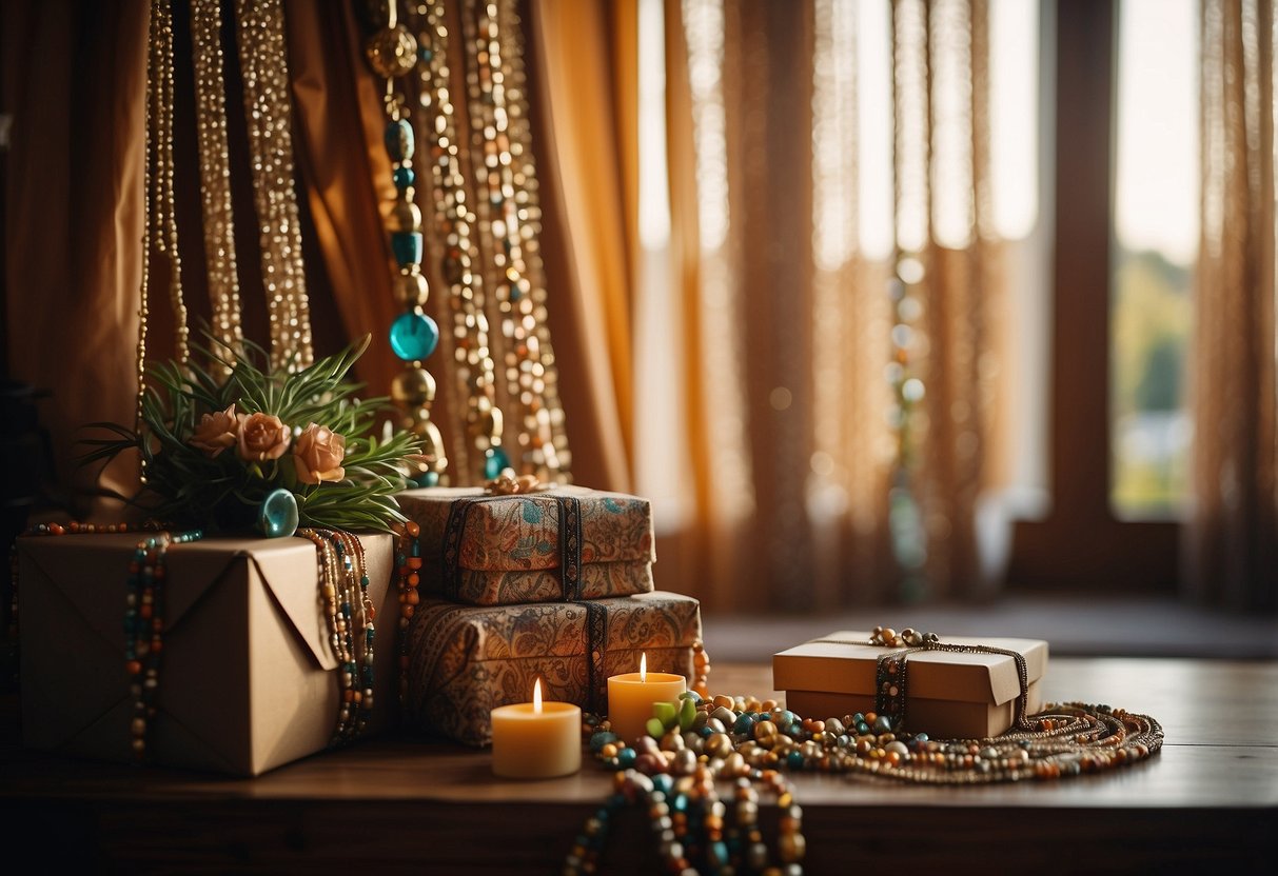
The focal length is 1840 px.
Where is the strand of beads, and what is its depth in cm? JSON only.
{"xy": [148, 628], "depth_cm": 101.7}
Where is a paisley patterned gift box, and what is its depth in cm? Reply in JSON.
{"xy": [537, 650], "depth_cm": 109.9}
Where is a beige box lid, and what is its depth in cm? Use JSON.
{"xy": [925, 668], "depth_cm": 107.9}
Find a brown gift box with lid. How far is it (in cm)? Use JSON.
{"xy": [208, 658], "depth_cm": 101.3}
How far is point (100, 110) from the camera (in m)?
1.205
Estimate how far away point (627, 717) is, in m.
1.081
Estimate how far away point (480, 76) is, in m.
1.413
